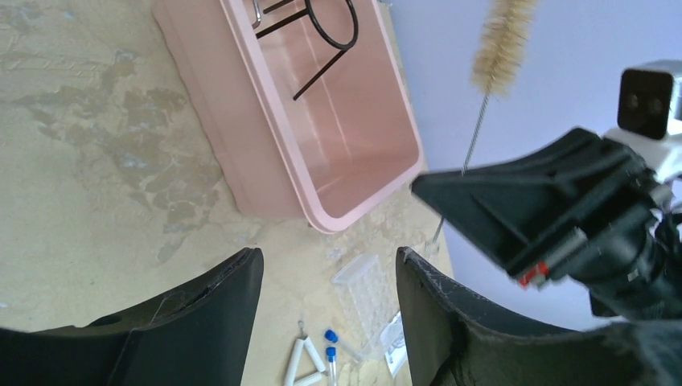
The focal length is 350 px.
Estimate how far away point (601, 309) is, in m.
0.251
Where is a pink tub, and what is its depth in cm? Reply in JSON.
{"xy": [318, 153], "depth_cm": 49.7}
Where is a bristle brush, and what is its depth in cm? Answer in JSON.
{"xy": [498, 59], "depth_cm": 18.5}
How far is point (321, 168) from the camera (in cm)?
49.7
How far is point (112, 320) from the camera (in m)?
0.073
